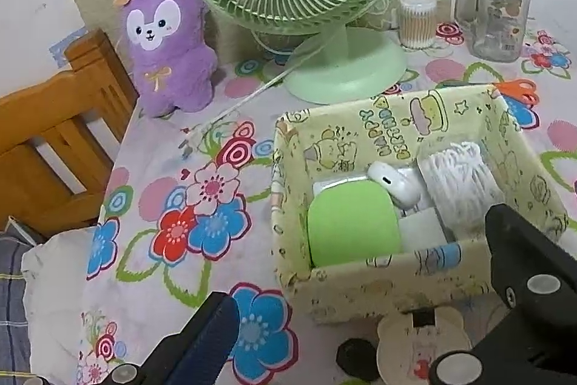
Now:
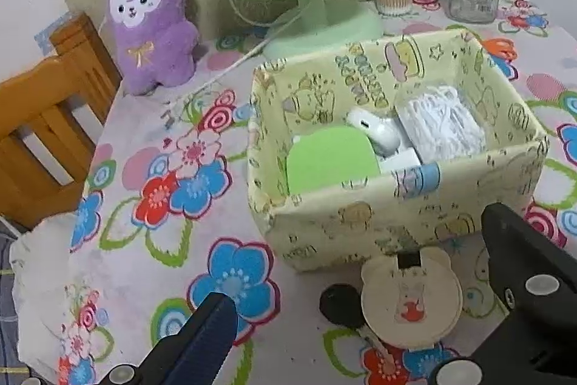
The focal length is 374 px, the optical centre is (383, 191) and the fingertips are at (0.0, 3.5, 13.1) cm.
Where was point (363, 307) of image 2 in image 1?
[378, 362]
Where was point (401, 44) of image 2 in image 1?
[427, 99]
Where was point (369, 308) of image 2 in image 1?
[383, 363]
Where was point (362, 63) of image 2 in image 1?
[386, 117]
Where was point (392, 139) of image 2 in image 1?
[412, 194]
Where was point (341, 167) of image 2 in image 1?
[362, 229]
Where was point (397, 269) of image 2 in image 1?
[412, 327]
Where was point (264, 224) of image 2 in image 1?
[289, 292]
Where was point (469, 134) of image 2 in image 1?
[489, 195]
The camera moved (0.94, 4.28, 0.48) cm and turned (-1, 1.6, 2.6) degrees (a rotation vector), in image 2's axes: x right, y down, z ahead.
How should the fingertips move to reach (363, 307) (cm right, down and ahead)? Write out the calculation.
In image 1: (378, 362)
Lens distortion: too large to triangulate
Estimated depth: about 26.4 cm
Right of the camera: about -1.4 cm
Down from the camera: about 8.5 cm
From the fingertips = (right, down, depth) - fingertips = (-1.4, 8.5, 26.4) - (0.0, 3.5, 13.1) = (-1.4, 5.0, 13.3) cm
Between the fingers? no
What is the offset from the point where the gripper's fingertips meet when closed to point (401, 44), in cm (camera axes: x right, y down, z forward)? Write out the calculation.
In image 1: (427, 99)
Lens distortion: too large to triangulate
Estimated depth: about 31.1 cm
Right of the camera: about 1.7 cm
Down from the camera: about -13.0 cm
From the fingertips = (right, down, depth) - fingertips = (1.7, -13.0, 31.1) - (0.0, 3.5, 13.1) = (1.7, -16.5, 18.0) cm
Between the fingers? no
